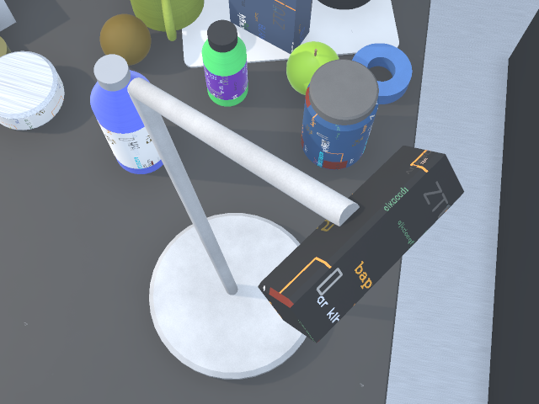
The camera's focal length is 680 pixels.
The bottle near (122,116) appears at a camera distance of 62.8 centimetres.
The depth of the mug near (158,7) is 76.2 centimetres.
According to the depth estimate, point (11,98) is 73.4 centimetres from the camera.
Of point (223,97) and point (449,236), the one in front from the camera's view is point (223,97).
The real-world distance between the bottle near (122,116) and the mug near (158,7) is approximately 19.3 centimetres.
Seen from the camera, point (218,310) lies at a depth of 67.0 centimetres.
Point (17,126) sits 74.7 centimetres from the camera.
